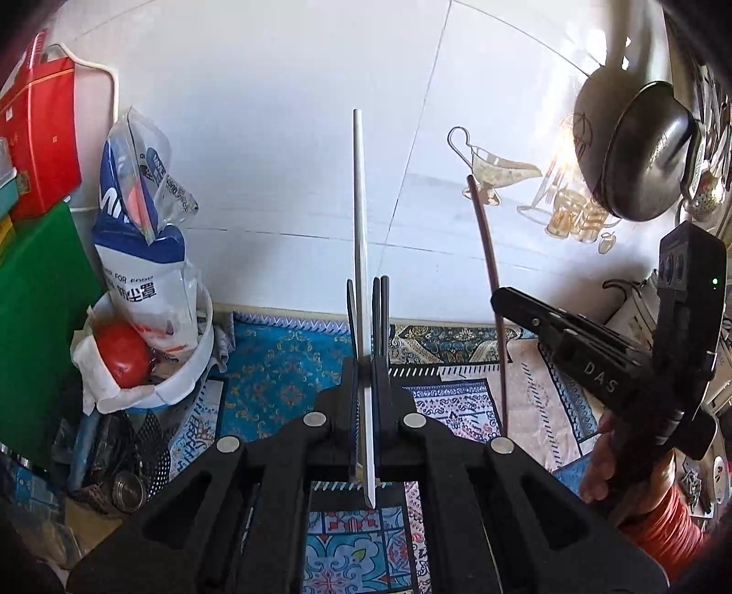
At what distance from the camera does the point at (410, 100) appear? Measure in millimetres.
roughly 220 mm
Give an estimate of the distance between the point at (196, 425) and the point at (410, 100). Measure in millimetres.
roughly 445 mm
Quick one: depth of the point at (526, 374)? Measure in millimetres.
roughly 448 mm
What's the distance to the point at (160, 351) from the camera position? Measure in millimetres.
roughly 245 mm
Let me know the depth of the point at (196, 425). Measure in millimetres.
roughly 286 mm
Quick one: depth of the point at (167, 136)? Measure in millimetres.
roughly 209 mm
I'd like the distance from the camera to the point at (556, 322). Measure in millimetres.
roughly 132 mm
